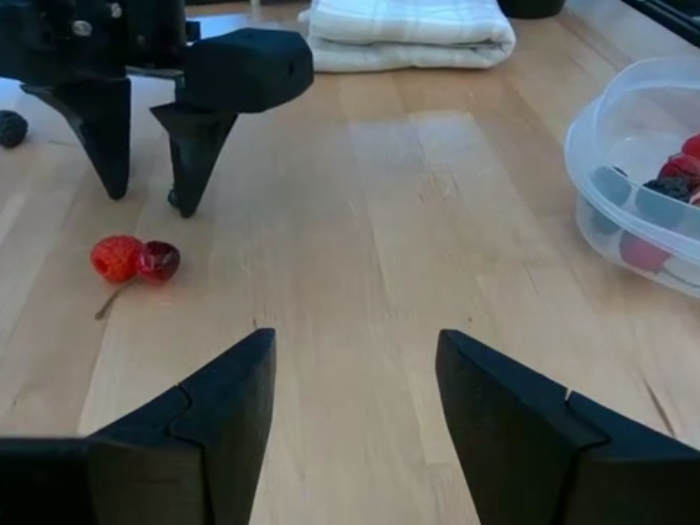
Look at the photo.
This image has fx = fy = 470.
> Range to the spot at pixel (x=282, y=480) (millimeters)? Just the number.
173
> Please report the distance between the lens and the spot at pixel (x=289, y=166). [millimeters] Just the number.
315
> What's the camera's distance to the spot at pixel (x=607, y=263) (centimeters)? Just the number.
25.4
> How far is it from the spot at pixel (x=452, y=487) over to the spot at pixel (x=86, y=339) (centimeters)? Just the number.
17.4
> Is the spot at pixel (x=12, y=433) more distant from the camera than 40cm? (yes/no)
No
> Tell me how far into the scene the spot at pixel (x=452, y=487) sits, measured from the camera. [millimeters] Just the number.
173
